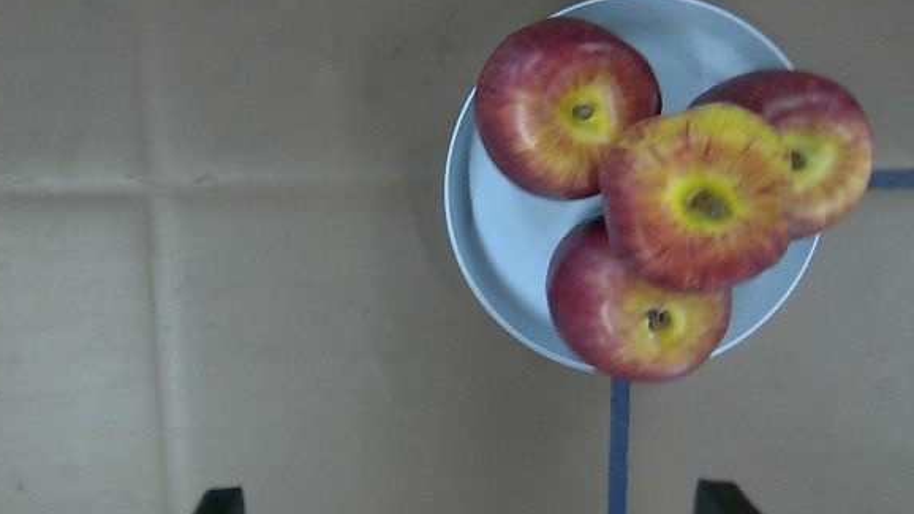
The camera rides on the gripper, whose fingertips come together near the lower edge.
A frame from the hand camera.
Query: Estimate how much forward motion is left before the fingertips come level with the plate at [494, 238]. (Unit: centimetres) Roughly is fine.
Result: 21 cm.
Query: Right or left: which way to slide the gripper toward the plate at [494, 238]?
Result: Right.
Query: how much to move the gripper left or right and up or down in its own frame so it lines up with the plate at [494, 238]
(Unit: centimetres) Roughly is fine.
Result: Right by 3 cm, up by 4 cm.
